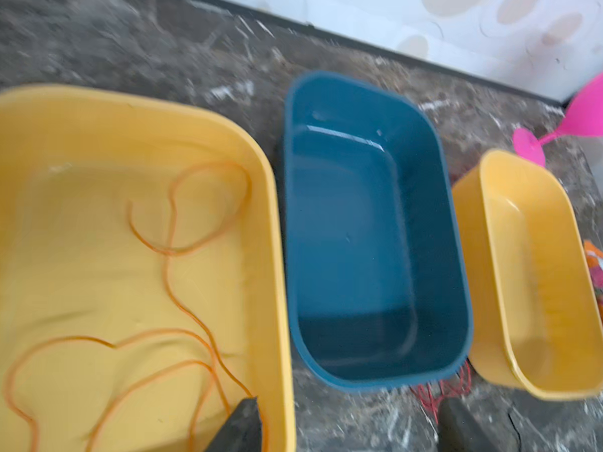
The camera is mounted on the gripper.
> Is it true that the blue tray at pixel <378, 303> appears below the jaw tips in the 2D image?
Nope
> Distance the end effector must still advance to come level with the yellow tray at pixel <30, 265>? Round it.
12 cm
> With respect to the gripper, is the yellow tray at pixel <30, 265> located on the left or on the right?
Left
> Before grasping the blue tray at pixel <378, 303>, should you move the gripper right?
Yep
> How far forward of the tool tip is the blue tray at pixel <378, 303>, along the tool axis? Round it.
20 cm
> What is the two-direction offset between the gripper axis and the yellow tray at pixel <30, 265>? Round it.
20 cm left / 3 cm down
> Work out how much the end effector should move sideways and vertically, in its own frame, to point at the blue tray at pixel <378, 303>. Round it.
3 cm right / 12 cm down
